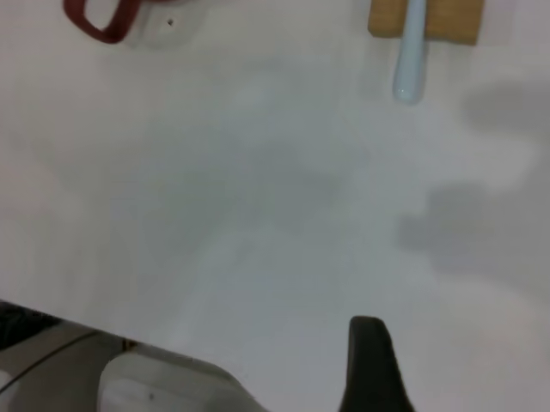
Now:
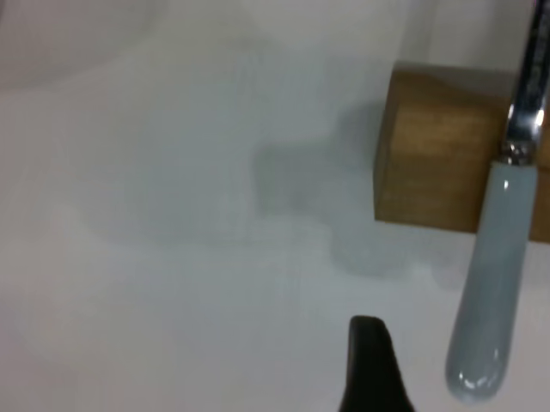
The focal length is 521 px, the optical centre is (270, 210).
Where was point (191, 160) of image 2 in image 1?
[289, 47]
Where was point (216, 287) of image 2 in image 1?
[290, 124]
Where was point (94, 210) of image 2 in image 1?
[235, 78]
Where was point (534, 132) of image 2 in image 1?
out of view
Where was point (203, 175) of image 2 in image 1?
[293, 56]
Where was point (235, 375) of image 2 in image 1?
[293, 187]
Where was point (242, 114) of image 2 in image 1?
[317, 22]
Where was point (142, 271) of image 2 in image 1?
[252, 115]
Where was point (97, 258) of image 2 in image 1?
[230, 108]
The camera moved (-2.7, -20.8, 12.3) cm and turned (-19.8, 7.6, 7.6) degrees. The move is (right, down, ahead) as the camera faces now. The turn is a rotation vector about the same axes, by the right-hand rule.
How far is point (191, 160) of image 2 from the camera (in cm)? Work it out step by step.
Same point in image 1: (289, 47)
Lens distortion: small
Without the rotation = (289, 47) rotated by (19.8, -7.6, -7.6) degrees = (176, -183)
Disparity in y = -183 - 160 = -343 px
Pixels from centre = -183 - 210 = -393 px
Depth = (focal length · move down - pixels from centre · move ahead) / disparity = (521 · (-20.8) - (-393) · 12.3) / (-343) = (-10836.8 - (-4833.9)) / (-343) = -6002.9 / (-343) = 17.5 cm
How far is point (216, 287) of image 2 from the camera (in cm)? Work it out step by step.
Same point in image 1: (290, 124)
Lens distortion: small
Without the rotation = (290, 124) rotated by (19.8, -7.6, -7.6) degrees = (192, -79)
Disparity in y = -79 - 287 = -366 px
Pixels from centre = -79 - 210 = -289 px
Depth = (focal length · move down - pixels from centre · move ahead) / disparity = (521 · (-20.8) - (-289) · 12.3) / (-366) = (-10836.8 - (-3554.7)) / (-366) = -7282.1 / (-366) = 19.9 cm
